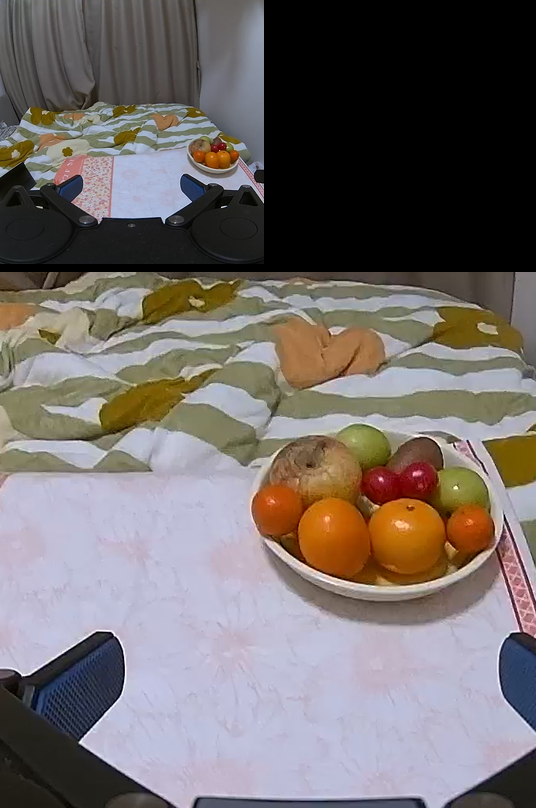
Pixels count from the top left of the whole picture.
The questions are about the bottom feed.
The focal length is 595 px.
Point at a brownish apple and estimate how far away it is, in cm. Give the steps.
Location: (317, 471)
Edge pixels: (269, 471), (361, 471)
Size in the image = 361 - 269 = 92 px
True size ≈ 7.1 cm
Distance = focal length × true size / size in the image = 595 × 7.1 / 92 = 45.9 cm
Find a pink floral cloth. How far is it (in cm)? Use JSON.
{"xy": [157, 613], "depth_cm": 41.6}
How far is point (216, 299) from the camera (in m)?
1.34
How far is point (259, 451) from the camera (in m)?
0.90
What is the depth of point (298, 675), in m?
0.38
